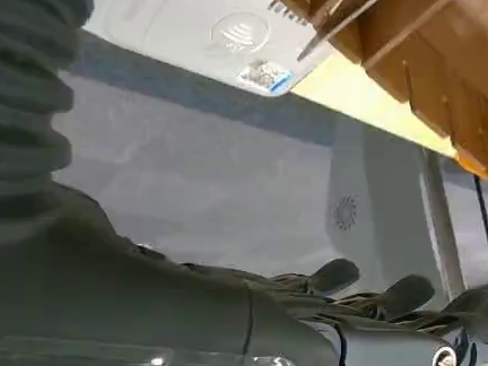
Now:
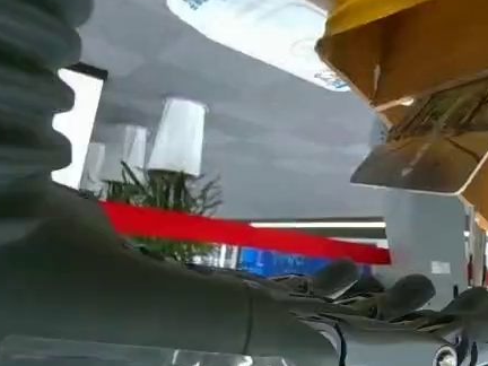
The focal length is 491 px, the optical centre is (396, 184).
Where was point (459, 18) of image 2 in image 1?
out of view
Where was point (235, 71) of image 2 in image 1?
[174, 201]
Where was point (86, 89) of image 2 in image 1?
hidden
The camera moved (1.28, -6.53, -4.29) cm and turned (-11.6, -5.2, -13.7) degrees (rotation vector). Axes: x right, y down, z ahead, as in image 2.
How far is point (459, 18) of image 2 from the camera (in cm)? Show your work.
In image 1: out of view, so can't triangulate
Depth: about 17.6 cm
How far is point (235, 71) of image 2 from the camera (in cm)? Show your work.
In image 1: (174, 201)
Lens distortion: small
Without the rotation = (174, 201) rotated by (11.6, 5.2, 13.7) degrees = (235, 55)
Shift in y = 55 - 71 = -16 px
Pixels from centre = 55 - 184 = -129 px
Depth = (focal length * move down - pixels from centre * move ahead) / shift = (491 * (-6.53) - (-129) * (-4.29)) / (-16) = (-3206.23 - 553.41) / (-16) = -3759.64 / (-16) = 235.0 cm
